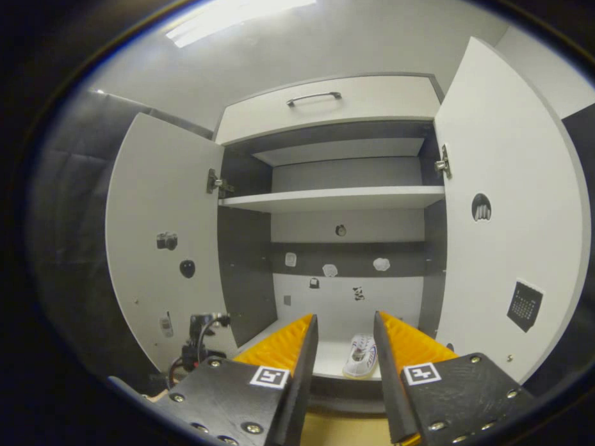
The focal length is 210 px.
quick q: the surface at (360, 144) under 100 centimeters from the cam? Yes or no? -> Yes
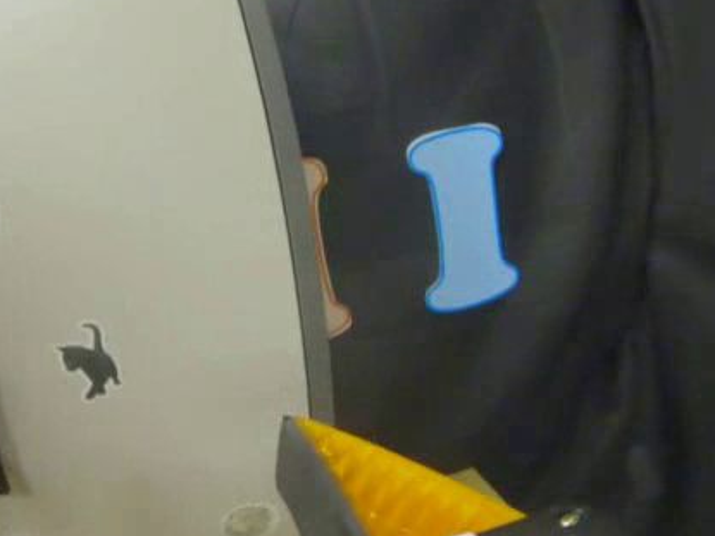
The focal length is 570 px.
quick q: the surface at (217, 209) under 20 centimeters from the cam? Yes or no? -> No
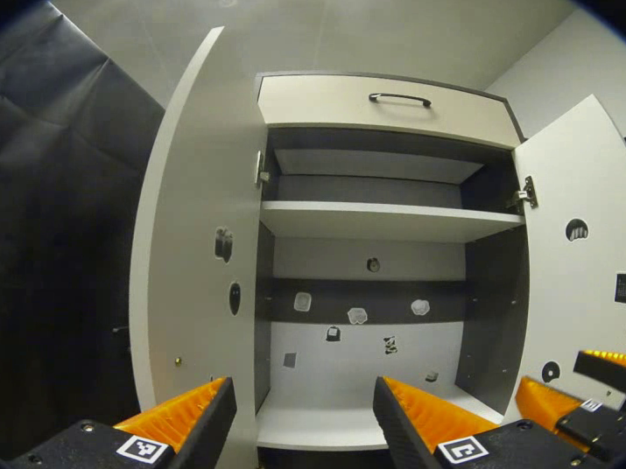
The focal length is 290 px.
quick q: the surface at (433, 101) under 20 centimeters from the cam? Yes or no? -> No
